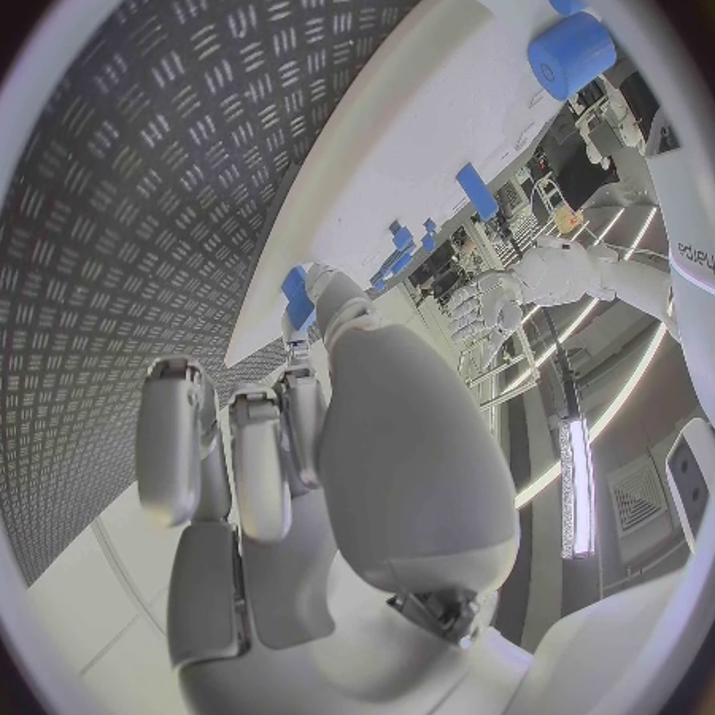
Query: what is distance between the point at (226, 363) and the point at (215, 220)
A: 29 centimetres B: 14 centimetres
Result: B
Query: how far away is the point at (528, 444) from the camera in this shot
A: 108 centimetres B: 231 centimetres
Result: B
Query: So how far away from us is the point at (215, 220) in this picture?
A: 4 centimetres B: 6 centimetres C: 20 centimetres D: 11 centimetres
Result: B
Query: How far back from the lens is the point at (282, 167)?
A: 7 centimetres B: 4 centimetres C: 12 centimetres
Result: A
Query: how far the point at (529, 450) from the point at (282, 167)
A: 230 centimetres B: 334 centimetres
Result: B
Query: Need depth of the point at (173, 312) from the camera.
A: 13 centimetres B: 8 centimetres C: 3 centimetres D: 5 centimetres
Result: B
